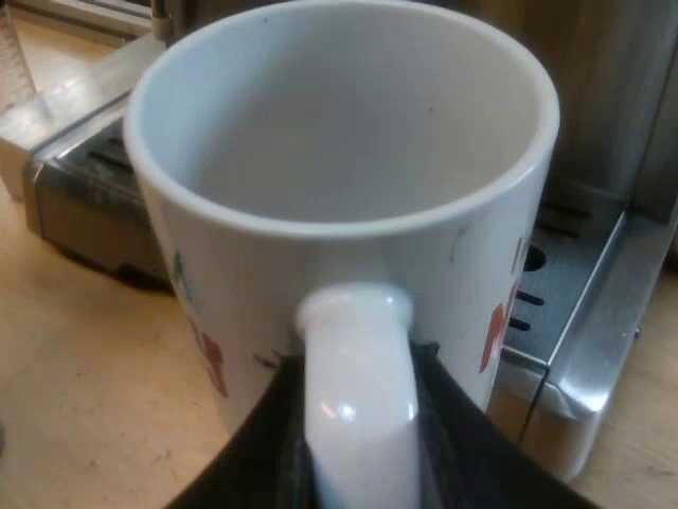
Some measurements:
The distance from the camera to pixel (536, 451) is 25 centimetres.
Pixel (553, 55) sits 29 centimetres from the camera.
By my estimate, pixel (219, 366) is 13 centimetres from the camera.
Relative to the camera, pixel (17, 327) sits at a depth of 35 centimetres.
From the lens, pixel (206, 113) is about 15 centimetres away.
